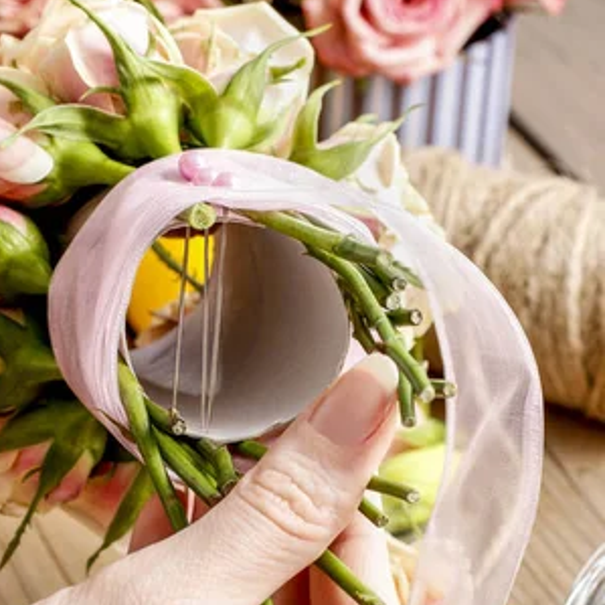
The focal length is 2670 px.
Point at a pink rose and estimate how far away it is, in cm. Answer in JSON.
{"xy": [399, 5], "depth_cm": 72.0}
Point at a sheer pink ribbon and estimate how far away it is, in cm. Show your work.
Pixel: (466, 349)
Opposite edges: (126, 179), (527, 535)
Apparent size = sqrt((527 - 126)^2 + (535 - 179)^2) = 536 px
Real size: about 9.5 cm
Depth = focal length * real size / apparent size = 2670 * 9.5 / 536 = 47.3 cm
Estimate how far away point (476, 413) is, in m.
0.470
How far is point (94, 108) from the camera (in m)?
0.505
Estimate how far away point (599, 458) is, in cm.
65.8
